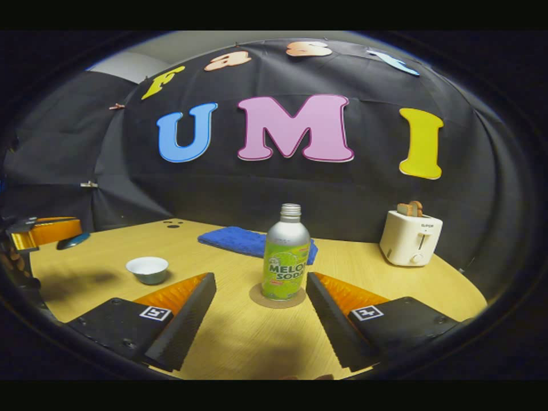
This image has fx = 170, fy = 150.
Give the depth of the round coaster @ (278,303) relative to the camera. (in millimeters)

Roughly 242 millimeters.

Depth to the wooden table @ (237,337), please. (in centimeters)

Roughly 15.6 centimeters.

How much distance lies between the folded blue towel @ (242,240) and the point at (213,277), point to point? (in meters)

Roughly 0.378 meters.

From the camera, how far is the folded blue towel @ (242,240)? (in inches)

Roughly 20.1 inches.

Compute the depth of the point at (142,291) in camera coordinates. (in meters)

Roughly 0.205 meters.

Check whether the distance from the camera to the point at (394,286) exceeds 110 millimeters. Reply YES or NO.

YES.

